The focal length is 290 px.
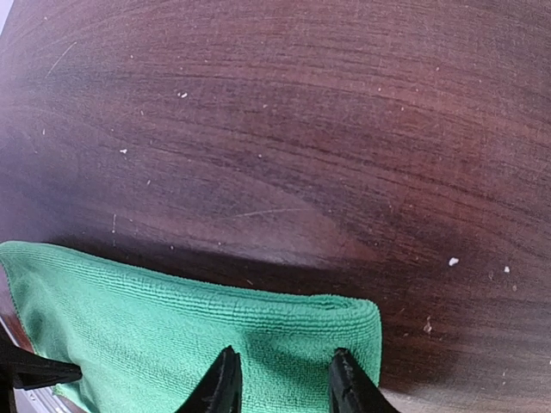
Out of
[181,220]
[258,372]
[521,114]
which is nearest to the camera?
[521,114]

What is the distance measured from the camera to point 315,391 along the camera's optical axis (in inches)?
3.63

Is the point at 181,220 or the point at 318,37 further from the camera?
the point at 181,220

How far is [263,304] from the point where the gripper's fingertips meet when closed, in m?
0.022

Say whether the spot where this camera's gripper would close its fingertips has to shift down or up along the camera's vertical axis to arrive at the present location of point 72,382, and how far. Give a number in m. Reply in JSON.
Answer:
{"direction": "down", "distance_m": 0.089}

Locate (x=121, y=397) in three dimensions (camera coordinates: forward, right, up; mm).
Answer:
(138, -100, -121)

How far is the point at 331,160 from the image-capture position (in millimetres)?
102

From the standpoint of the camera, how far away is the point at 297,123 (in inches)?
4.16

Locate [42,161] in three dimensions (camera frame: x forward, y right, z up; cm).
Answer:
(18.2, -19.4, 3.6)

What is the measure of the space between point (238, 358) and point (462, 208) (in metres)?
0.092

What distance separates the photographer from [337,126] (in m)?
0.100

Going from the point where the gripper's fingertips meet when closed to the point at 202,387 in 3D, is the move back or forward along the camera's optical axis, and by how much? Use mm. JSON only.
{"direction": "back", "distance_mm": 26}

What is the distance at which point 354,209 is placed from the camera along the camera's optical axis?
99 mm

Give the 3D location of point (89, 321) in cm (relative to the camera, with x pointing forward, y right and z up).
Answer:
(13.9, -11.3, -7.0)

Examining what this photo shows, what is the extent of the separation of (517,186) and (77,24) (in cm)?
29.8

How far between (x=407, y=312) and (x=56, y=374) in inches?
9.39

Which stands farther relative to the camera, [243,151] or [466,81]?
[243,151]

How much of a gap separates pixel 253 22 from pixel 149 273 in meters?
0.120

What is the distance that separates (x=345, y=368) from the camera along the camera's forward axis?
7.5cm

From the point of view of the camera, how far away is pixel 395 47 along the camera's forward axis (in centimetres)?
9.1

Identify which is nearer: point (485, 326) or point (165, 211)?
point (485, 326)

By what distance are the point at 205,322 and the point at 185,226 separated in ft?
0.143

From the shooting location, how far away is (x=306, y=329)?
88 mm

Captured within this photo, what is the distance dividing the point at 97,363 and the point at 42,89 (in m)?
0.229

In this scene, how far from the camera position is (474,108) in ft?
0.269

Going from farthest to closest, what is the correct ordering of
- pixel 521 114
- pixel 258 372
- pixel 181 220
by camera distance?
pixel 181 220 > pixel 258 372 > pixel 521 114

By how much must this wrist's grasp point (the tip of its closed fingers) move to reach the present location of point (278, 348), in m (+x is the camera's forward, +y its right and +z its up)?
(0.002, -0.002, 0.004)
